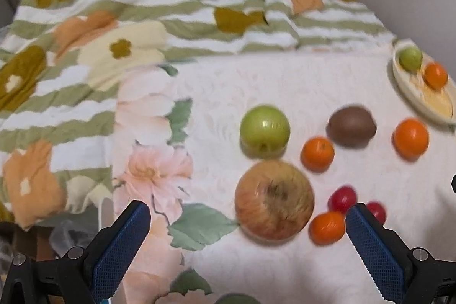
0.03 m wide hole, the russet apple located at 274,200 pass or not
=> No.
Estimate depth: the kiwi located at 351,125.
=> About 26.4 cm.
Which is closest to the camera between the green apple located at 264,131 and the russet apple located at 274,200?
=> The russet apple.
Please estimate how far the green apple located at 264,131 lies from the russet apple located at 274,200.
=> About 7.7 cm.
